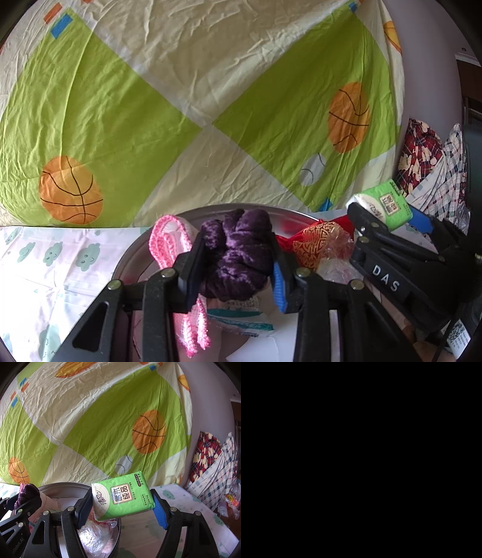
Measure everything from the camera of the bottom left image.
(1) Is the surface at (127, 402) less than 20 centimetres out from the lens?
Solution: No.
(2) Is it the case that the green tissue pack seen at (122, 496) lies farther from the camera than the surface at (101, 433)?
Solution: No.
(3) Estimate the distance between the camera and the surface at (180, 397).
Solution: Roughly 25.2 centimetres.
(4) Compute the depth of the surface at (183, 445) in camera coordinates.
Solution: Roughly 30.9 centimetres.
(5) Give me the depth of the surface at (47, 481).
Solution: Roughly 27.5 centimetres.
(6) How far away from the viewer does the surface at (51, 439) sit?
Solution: Roughly 21.4 centimetres.
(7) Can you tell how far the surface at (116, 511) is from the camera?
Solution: Roughly 8.9 centimetres.
